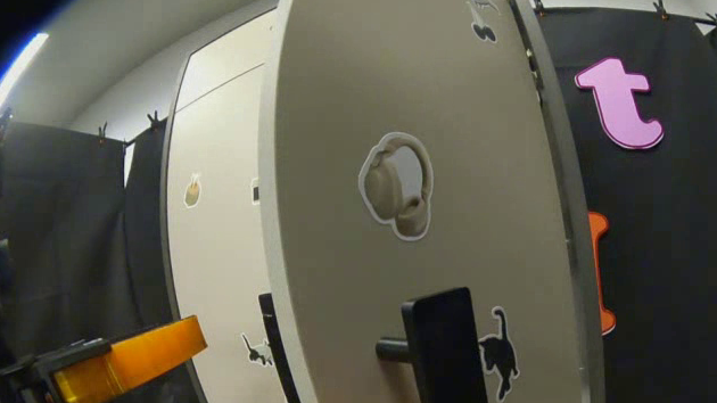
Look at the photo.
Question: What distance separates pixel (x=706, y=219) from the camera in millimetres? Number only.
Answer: 558

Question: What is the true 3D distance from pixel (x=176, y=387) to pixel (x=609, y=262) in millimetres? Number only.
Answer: 1111

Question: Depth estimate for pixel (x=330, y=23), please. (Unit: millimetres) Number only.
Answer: 169

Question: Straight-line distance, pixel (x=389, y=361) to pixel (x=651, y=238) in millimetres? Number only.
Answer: 804

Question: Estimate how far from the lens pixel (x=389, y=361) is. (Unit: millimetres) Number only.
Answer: 127

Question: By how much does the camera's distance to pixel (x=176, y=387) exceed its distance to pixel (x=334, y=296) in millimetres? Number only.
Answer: 606

